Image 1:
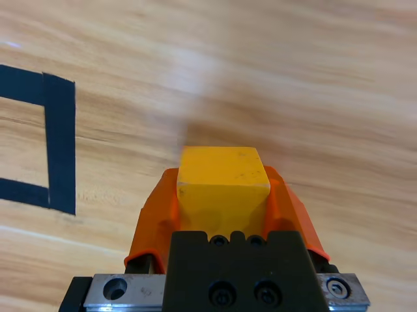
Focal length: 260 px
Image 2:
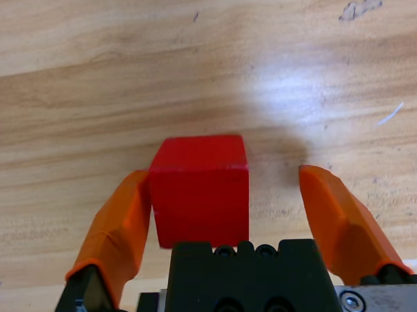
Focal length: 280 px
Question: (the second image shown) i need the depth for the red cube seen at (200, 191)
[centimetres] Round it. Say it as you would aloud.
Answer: Eleven centimetres.

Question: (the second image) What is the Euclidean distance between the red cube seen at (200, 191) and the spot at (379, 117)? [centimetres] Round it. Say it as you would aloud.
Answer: Ten centimetres.

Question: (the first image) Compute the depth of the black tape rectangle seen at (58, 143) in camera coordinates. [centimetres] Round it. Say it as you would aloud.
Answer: Seventeen centimetres.

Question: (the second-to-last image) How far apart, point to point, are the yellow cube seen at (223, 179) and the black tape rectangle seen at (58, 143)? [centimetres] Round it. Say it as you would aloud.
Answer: Twelve centimetres.

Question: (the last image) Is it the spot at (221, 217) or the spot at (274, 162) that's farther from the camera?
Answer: The spot at (274, 162).

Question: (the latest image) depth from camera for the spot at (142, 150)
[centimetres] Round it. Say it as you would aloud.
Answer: Fifteen centimetres.

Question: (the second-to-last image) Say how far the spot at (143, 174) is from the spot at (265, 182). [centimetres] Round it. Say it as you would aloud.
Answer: Nine centimetres.

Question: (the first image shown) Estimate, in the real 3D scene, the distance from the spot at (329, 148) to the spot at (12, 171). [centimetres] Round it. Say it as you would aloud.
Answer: Twenty-two centimetres.

